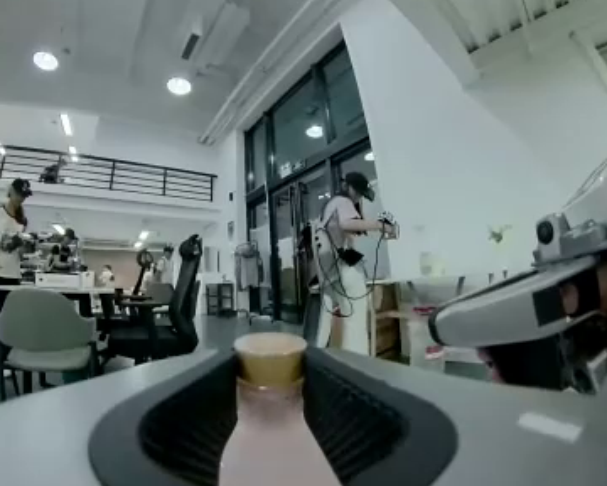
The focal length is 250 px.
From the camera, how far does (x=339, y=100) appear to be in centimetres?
381.6

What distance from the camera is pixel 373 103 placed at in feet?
9.330

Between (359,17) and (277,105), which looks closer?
(359,17)

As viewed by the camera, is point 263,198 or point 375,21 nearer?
point 375,21

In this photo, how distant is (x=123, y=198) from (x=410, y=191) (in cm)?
531.2

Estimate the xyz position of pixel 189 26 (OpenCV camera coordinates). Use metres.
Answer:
(-1.957, -3.899, 3.381)

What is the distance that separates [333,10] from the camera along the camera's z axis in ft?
10.771

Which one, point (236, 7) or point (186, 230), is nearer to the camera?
point (236, 7)

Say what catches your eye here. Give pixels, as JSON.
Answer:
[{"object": "pale pink bottle", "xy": [279, 485]}]

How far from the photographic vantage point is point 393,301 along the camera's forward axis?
2.432m

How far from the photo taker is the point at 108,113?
14.838 feet

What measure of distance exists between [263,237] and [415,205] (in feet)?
10.730

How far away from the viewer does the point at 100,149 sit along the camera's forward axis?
4.586m

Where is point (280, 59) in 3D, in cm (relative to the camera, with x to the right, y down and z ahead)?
(-37.3, -354.3, 422.9)

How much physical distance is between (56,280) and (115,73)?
571.4 centimetres

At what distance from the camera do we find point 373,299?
7.356 feet

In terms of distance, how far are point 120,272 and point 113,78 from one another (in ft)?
15.926

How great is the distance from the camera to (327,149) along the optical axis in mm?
3786
